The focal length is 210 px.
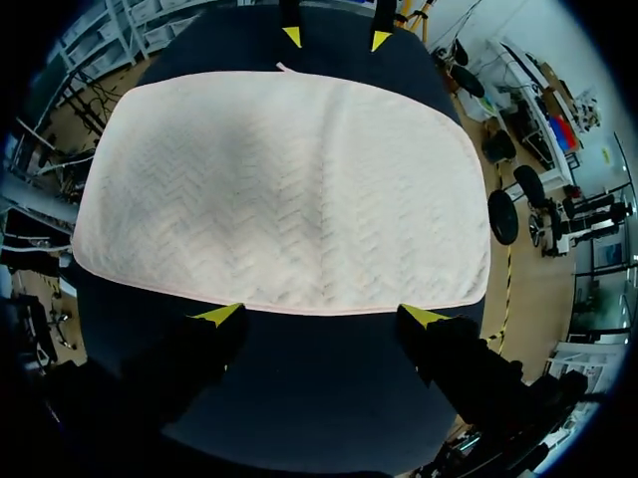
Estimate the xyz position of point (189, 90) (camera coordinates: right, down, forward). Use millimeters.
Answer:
(-223, -244, 231)

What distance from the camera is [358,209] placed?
24.3 cm

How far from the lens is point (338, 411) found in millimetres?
204

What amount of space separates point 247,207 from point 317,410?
0.269m

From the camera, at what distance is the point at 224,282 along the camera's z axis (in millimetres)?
207

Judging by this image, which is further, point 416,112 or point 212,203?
point 416,112

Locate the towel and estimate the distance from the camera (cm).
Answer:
(280, 190), 23.4 cm

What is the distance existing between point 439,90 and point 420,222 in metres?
0.324

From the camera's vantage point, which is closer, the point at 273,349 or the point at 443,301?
the point at 273,349

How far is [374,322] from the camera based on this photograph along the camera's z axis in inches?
8.99

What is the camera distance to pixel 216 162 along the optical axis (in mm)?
227

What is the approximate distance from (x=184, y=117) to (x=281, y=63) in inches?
7.18

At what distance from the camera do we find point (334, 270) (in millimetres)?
227

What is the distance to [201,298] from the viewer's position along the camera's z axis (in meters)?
0.201

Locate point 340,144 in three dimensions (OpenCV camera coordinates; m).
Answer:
(0.021, -0.120, 0.254)

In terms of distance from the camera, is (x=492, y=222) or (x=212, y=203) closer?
(x=212, y=203)

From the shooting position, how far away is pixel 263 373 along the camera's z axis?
20.0cm

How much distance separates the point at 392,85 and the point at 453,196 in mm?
229
